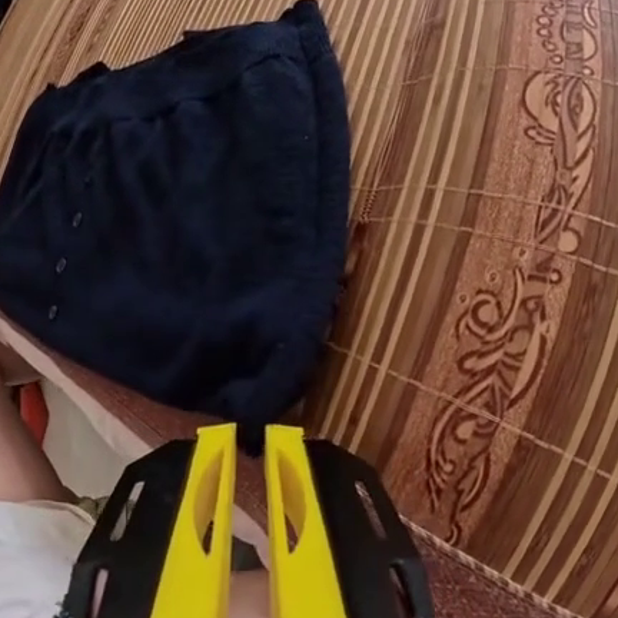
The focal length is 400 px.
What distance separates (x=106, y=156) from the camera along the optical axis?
1.272 ft

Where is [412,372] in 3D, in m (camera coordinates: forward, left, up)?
(0.211, -0.056, -0.033)

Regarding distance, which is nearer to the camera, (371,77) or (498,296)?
(498,296)

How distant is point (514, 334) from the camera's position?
0.19 m

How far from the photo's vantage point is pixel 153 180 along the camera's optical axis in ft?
1.16

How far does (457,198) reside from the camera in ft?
0.73

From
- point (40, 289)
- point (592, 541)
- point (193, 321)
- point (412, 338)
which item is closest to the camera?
point (592, 541)

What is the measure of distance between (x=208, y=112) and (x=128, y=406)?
0.28 meters

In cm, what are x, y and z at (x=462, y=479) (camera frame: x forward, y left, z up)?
(18.1, -7.9, -8.1)

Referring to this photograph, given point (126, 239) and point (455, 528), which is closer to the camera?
point (455, 528)

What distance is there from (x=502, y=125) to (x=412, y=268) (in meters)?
0.10

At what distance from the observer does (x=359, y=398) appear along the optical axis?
22.9 cm

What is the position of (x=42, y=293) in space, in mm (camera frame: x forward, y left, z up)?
(414, 316, 29)

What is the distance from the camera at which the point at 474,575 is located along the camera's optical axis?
0.16 meters

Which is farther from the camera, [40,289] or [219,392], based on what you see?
[40,289]

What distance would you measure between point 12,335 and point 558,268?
595 millimetres

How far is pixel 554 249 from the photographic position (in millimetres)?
185

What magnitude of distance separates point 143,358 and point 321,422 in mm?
162

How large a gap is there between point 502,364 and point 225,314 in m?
0.18

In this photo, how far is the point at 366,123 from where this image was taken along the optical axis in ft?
0.92

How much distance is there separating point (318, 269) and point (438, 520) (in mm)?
167

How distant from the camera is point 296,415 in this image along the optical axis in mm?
259

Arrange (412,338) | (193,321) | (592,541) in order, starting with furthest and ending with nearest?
(193,321) > (412,338) > (592,541)
